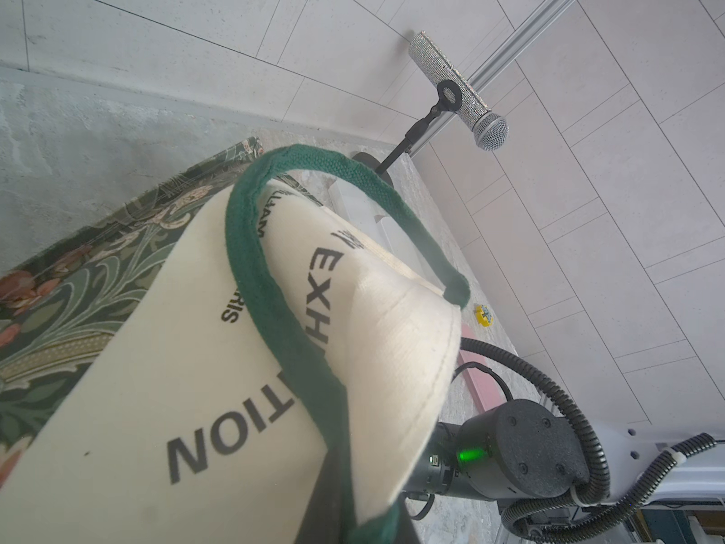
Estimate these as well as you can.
farther from lens, pixel (713, 230) or pixel (113, 167) ... Pixel (713, 230)
pixel (717, 182) vs pixel (549, 53) farther ... Pixel (549, 53)
pixel (161, 175) distance to camera ... 13.2 inches
depth of pixel (708, 460) ... 9.0 inches
distance from camera to pixel (602, 318) ... 28.2 inches
